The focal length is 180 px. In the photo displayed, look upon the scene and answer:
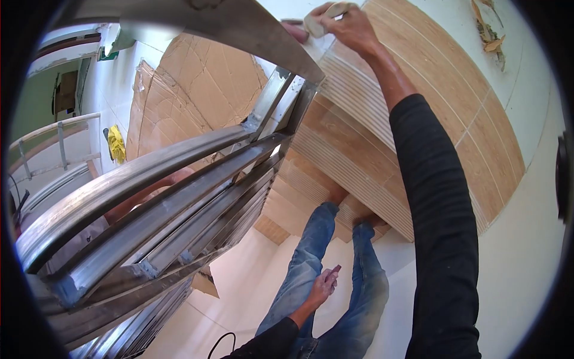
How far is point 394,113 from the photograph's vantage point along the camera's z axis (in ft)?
0.687

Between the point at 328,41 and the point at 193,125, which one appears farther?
the point at 193,125

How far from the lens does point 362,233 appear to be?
0.839 meters

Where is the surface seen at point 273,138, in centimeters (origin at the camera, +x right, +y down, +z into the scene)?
(-4.2, -9.6, 44.5)

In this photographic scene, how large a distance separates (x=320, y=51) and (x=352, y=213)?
843 mm

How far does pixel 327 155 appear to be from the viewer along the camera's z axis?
681mm

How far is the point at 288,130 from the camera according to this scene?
56.5 cm

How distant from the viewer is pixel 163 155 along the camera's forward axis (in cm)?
16.9

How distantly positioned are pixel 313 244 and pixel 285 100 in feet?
1.740

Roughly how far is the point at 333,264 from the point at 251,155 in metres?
1.145

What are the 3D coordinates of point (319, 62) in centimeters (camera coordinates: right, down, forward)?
(7.1, -27.6, 37.4)

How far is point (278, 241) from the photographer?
4.233 meters

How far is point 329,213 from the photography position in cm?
83.5

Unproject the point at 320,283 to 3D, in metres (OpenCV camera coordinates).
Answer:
(0.094, 0.324, 0.494)

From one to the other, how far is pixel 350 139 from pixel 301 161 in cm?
35.9

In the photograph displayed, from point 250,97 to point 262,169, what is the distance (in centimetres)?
23.0

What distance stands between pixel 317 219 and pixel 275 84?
0.649 m

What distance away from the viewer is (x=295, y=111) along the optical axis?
501 millimetres

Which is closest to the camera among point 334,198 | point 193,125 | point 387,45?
point 387,45

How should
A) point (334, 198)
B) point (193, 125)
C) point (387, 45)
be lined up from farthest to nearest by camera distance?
point (334, 198) → point (193, 125) → point (387, 45)

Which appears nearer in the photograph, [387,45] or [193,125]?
[387,45]

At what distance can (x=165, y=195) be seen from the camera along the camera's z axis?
17.0 cm

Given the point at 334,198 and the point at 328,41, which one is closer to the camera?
the point at 328,41
